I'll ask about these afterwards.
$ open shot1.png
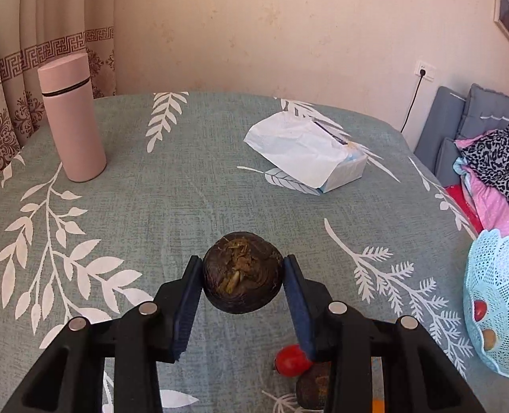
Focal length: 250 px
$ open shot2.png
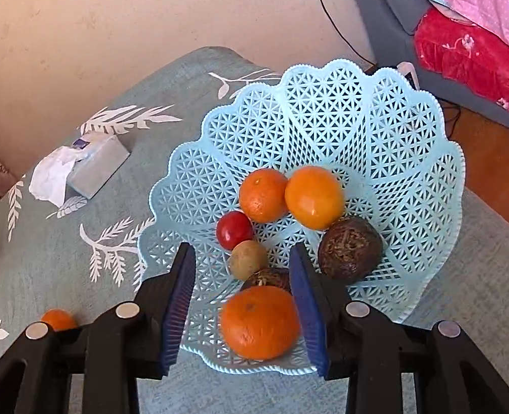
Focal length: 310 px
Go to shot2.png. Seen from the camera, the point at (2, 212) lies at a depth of 51 cm.
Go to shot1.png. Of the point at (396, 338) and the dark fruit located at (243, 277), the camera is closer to the point at (396, 338).
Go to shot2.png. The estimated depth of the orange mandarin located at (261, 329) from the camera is 13 cm.
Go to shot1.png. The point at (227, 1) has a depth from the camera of 69 cm.
